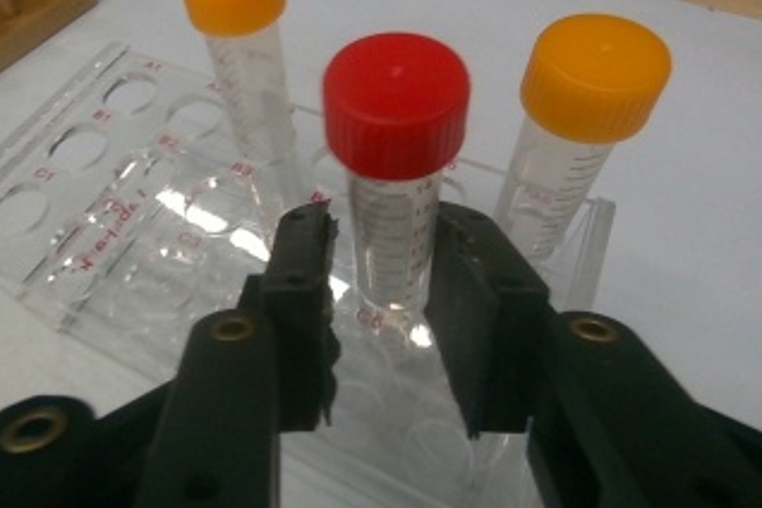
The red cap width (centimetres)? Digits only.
1.8

